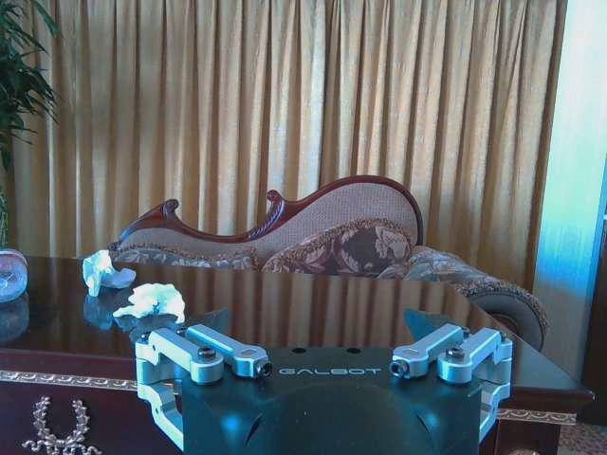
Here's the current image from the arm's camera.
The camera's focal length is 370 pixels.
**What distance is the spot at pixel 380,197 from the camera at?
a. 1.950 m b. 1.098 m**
a.

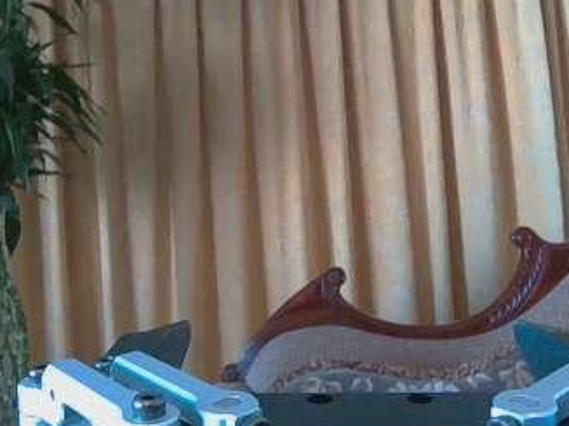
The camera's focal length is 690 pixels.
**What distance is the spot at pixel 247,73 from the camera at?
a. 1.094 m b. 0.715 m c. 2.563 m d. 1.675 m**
c.

